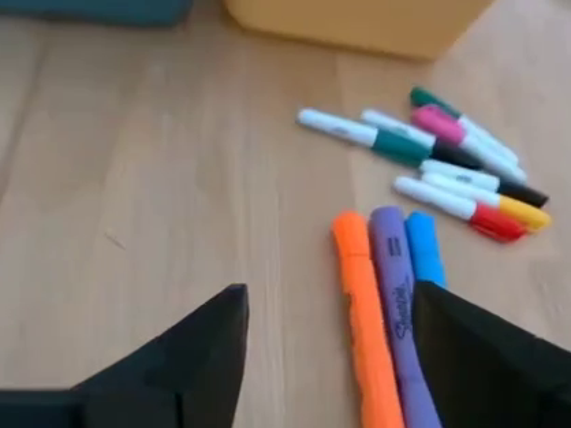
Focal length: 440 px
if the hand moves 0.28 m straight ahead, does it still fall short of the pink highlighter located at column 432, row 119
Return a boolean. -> False
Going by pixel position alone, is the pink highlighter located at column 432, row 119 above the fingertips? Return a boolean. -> True
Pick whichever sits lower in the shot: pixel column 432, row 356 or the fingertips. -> Pixel column 432, row 356
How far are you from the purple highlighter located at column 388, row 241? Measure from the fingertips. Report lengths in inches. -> 5.2 in
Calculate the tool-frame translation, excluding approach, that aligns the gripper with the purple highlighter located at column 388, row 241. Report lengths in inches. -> Right by 1.7 in / down by 1.4 in
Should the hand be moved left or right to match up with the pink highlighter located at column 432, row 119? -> Right
